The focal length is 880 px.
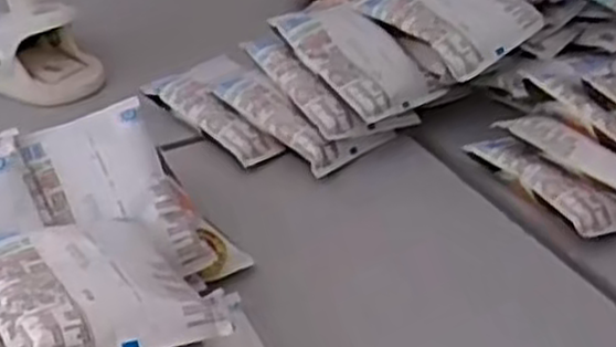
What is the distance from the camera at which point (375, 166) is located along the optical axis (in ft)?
2.21

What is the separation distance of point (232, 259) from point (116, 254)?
0.14 metres

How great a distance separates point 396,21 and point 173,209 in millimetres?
280

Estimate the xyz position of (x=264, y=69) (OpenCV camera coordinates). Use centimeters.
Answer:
(-3.5, -8.5, 70.8)

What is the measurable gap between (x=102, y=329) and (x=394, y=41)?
1.308 feet

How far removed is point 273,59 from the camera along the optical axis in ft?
2.33

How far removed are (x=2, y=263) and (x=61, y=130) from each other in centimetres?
13.4

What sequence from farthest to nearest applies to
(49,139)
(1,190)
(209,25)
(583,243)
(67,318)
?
(209,25) > (583,243) > (49,139) > (1,190) > (67,318)

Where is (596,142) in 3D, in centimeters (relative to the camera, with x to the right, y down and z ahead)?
(20.9, -2.3, 63.4)

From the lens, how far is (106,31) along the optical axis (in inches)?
43.00

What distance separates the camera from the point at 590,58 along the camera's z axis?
0.80 m

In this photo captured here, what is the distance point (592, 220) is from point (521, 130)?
0.281ft

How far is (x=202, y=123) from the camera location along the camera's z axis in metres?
0.70

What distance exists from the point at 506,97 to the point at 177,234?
1.166ft

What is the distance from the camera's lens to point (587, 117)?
64.3 cm

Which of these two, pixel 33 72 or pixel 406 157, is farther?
pixel 33 72

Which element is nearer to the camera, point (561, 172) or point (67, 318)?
point (67, 318)

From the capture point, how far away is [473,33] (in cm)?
70.2

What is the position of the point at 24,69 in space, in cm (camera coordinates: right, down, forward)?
(-24.9, -9.2, 77.0)

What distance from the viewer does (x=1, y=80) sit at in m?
0.77

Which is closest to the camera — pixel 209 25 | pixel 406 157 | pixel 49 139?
pixel 49 139

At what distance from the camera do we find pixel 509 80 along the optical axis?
0.75 meters

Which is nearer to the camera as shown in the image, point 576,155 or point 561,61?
point 576,155
